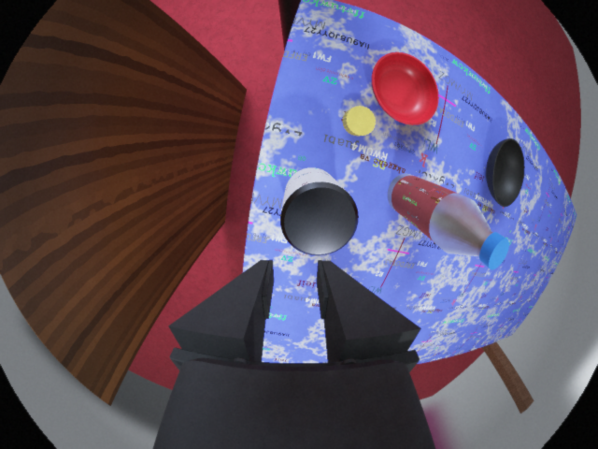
**Question:** gripper to the can move?? left right up down fwd back
Don't use digits.
**Answer:** Right: two centimetres; up: one centimetre; forward: seven centimetres

**Question:** how far ahead along the gripper direction is the cap
Don't use digits.
**Answer:** Fifteen centimetres

**Question:** What lateral and vertical jog brings the TCP onto the line toward pixel 356,118? Don't use digits.
**Answer:** Right: eight centimetres; up: eleven centimetres

